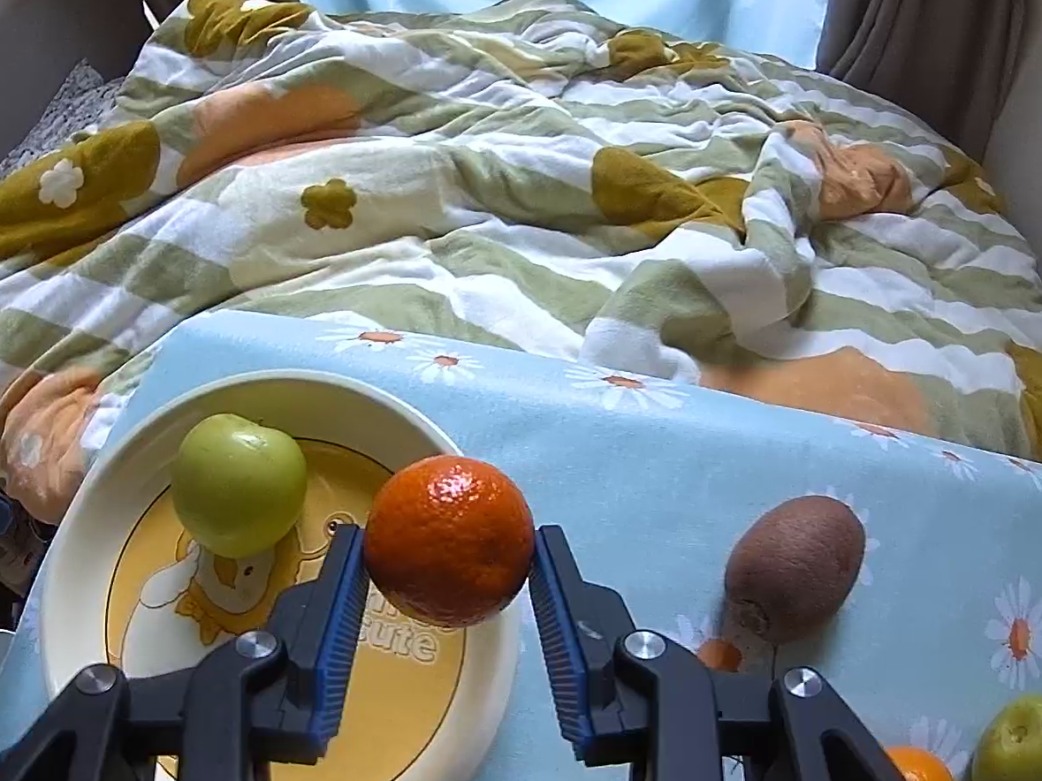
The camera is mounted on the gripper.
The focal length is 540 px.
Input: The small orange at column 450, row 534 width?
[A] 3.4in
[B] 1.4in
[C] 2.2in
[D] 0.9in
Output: B
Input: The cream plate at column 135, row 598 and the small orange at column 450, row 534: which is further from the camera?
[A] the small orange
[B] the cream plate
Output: B
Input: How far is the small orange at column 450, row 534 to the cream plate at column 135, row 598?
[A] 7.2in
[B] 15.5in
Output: A
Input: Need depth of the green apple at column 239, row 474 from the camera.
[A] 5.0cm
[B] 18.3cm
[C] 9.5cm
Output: B
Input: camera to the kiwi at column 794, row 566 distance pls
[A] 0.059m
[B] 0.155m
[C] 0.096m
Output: B
